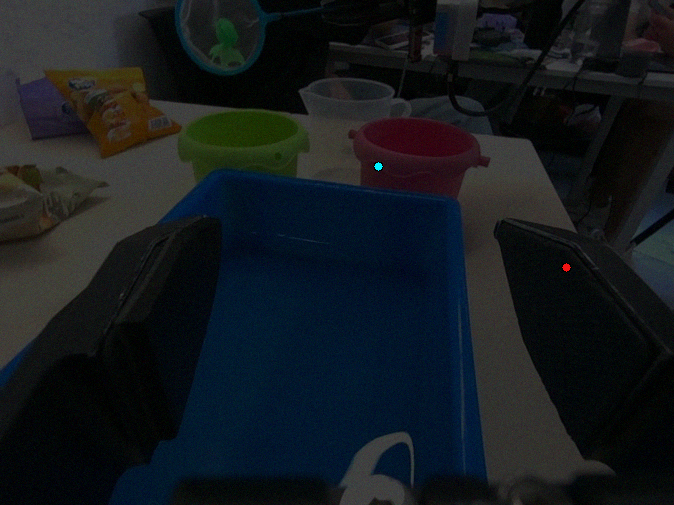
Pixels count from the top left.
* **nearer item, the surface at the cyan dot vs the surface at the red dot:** surface at the red dot
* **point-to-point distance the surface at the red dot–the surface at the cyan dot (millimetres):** 288
